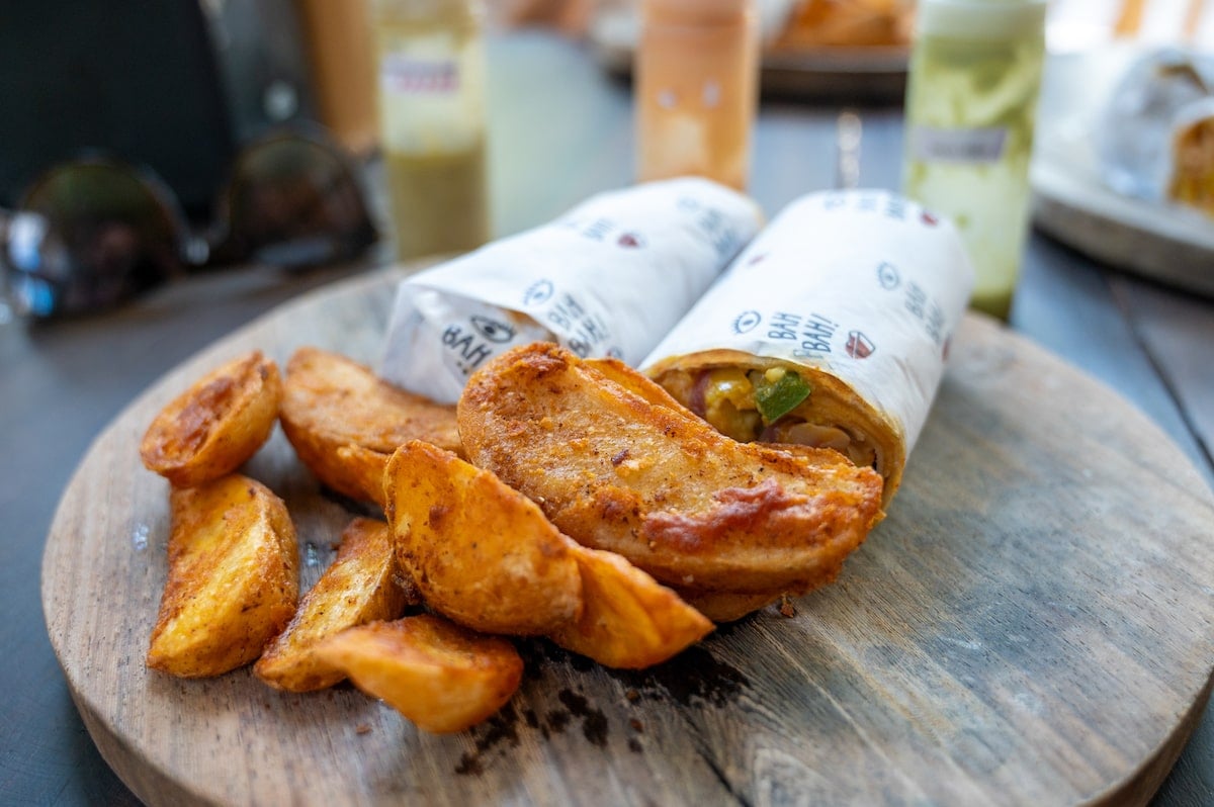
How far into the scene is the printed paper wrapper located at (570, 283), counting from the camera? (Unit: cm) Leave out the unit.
38.6
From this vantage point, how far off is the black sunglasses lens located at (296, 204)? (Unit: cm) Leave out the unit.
51.0
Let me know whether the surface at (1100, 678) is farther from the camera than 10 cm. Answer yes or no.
yes
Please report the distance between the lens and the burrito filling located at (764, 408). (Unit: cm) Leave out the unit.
34.7
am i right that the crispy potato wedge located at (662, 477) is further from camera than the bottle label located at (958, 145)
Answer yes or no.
no
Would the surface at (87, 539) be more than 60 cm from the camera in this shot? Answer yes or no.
no
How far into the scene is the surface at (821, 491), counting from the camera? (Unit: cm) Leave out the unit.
30.8
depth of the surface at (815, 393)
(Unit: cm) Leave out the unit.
34.7
